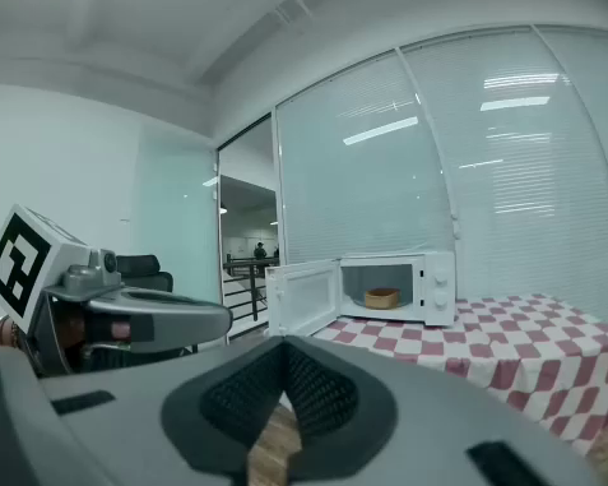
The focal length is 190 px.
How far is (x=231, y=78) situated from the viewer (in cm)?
187.1

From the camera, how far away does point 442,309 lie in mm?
547

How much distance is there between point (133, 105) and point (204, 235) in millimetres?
1572

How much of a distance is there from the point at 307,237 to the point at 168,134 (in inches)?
69.94

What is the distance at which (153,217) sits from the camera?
1.384 metres

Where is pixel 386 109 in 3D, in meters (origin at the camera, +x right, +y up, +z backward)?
(0.522, 0.813, -1.008)

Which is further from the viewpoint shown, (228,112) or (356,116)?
(228,112)

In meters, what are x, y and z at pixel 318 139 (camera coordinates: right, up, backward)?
(0.109, 0.728, -1.268)

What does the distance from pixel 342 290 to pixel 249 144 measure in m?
1.760

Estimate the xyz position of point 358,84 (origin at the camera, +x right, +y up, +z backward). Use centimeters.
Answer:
(39.7, 107.5, -109.0)

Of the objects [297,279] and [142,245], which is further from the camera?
[142,245]

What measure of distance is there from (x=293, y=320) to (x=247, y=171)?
1.869 m

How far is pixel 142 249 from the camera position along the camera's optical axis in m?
1.279

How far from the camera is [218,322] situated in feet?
0.413

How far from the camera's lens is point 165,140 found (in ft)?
4.941

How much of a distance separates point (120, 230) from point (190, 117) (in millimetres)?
1503

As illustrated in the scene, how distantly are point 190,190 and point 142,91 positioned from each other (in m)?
1.287

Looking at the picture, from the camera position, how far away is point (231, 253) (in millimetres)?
2057

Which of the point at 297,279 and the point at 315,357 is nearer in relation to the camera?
the point at 315,357

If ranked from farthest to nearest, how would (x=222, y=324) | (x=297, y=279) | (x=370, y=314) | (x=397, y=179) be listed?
(x=397, y=179), (x=370, y=314), (x=297, y=279), (x=222, y=324)

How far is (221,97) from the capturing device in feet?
6.393

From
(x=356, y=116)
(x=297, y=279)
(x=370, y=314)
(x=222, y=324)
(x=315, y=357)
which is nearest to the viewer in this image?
(x=315, y=357)

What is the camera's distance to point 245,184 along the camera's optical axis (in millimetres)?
2016
